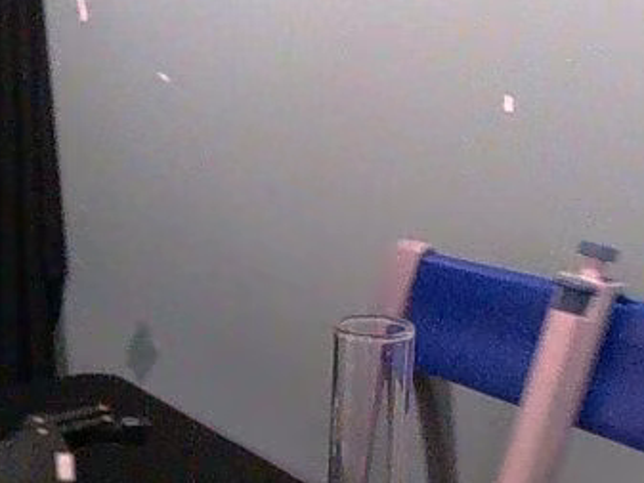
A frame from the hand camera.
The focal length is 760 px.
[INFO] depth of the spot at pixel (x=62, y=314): 1.061 m.
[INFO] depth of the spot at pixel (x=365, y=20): 0.614 m.
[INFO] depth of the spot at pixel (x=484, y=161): 0.548 m.
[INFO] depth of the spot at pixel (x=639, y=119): 0.463 m.
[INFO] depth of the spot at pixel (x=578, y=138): 0.493 m.
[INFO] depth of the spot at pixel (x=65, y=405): 0.861 m.
